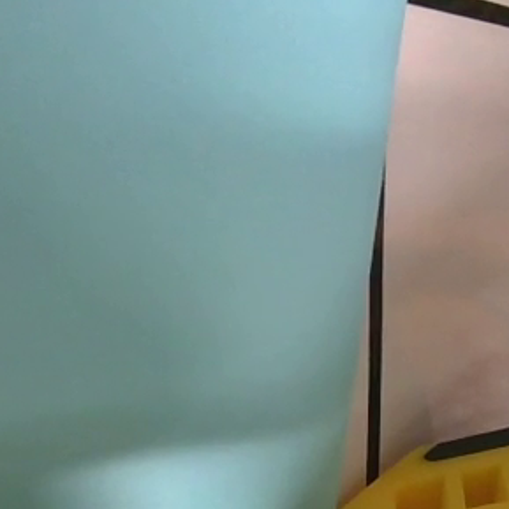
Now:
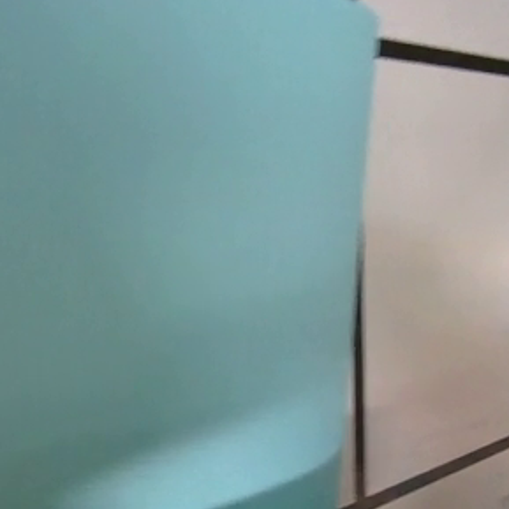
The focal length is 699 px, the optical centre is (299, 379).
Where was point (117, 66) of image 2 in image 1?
out of view
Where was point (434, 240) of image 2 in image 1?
[458, 215]
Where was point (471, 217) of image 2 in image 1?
[496, 190]
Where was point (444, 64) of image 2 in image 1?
[476, 18]
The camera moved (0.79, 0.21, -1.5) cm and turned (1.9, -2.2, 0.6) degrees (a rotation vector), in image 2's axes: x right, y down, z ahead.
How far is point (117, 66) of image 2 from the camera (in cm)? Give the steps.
Match in image 1: out of view, so can't triangulate
Estimated depth ≈ 10.7 cm
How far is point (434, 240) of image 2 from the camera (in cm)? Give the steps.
Match in image 1: (458, 215)
Lens distortion: small
With the camera's turn undone = (458, 215) rotated by (-1.9, 2.2, -0.6) degrees = (484, 236)
Disparity in x = 484 - 434 = 50 px
Pixels from centre = 484 - 299 = 185 px
Depth = (focal length * move right - pixels from centre * move ahead) / disparity = (699 * 0.79 - 185 * (-1.5)) / 50 = (552.21 - (-277.5)) / 50 = 829.71 / 50 = 16.6 cm
